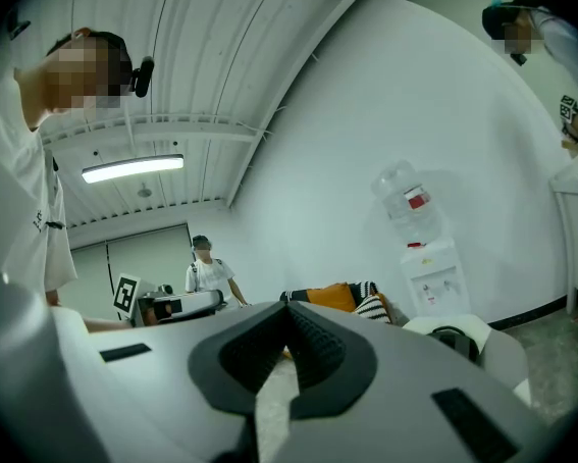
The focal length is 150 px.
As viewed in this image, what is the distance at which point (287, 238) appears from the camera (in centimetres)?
204.8

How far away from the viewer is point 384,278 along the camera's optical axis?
3.651 feet

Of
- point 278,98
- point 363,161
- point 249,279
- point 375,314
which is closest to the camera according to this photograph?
point 375,314

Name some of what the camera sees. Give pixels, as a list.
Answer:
- backpack (458, 342)

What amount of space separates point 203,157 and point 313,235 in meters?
2.011

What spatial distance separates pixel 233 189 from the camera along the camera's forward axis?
2946 mm

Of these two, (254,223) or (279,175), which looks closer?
(279,175)

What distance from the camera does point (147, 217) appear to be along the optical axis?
241.2 cm

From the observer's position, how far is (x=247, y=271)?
3156mm

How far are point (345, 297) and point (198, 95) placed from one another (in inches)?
97.81

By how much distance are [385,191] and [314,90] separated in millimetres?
1304

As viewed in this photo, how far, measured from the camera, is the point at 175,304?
176 millimetres

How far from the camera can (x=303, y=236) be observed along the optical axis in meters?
1.809

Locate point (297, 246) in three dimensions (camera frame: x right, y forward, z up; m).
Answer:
(0.104, 1.933, -0.189)

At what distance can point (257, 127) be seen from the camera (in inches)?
68.79

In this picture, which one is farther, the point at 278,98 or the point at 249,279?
the point at 249,279

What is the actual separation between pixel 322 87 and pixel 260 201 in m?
1.787

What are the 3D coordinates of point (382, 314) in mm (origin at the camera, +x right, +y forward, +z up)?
(698, 962, -624)
